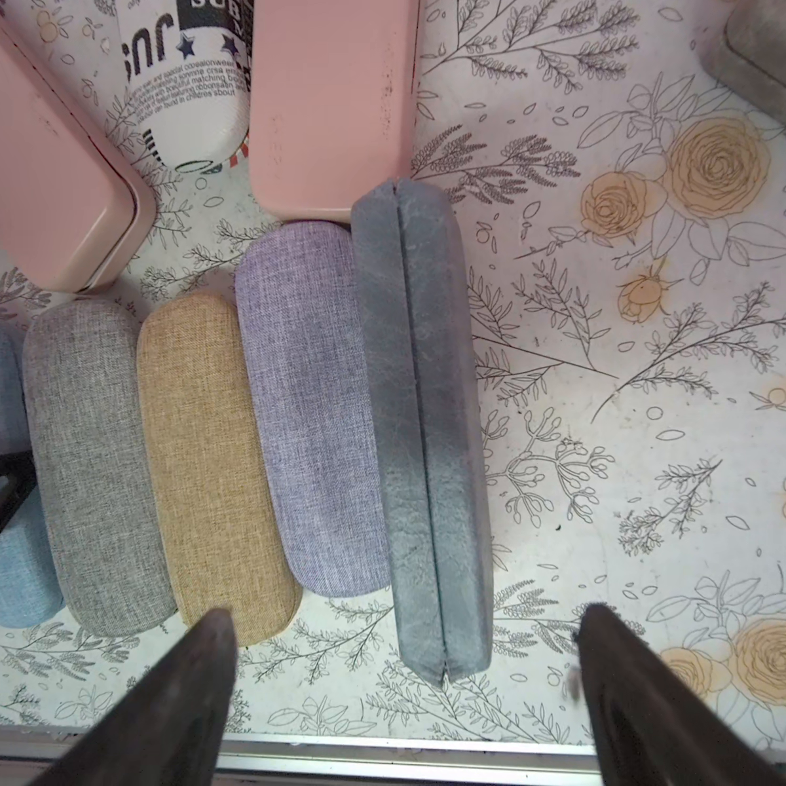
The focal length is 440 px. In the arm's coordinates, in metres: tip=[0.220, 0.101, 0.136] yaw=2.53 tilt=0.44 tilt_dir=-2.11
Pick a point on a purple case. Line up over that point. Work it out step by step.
Purple case: pixel (308, 409)
Spot straight below the gripper: (414, 544)
Error right in the image ≈ -0.047 m
Error up in the image ≈ 0.041 m
Image right, in the arm's axes = (cos(yaw), sin(yaw)) = (cos(2.53), sin(2.53)) = (-0.819, 0.574)
Image up, in the arm's axes = (-sin(yaw), cos(yaw)) = (-0.574, -0.819)
Move = error right × image right + error up × image up = -0.047 × (-0.819, 0.574) + 0.041 × (-0.574, -0.819) = (0.015, -0.061) m
Goal = tip + move = (0.220, 0.101) + (0.015, -0.061) = (0.235, 0.040) m
Distance to move = √(0.015² + (-0.061)²) = 0.063 m
Lined up to begin with (within 0.02 m)? 0.063 ≥ 0.02, so no
